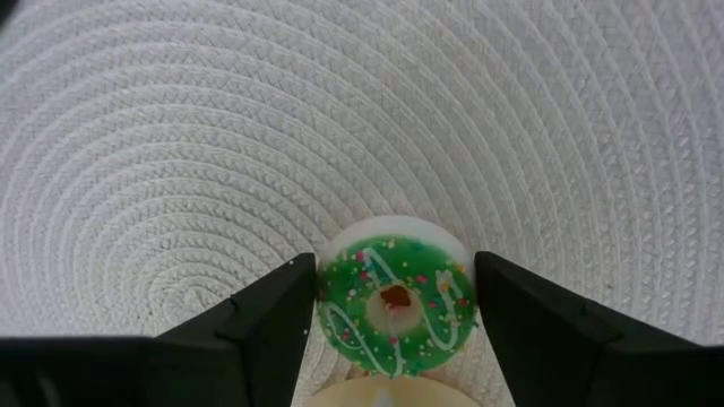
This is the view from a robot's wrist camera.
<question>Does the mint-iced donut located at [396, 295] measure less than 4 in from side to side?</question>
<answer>yes</answer>
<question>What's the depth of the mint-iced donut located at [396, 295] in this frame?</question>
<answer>Looking through the camera, the mint-iced donut located at [396, 295] is about 9.8 cm away.</answer>
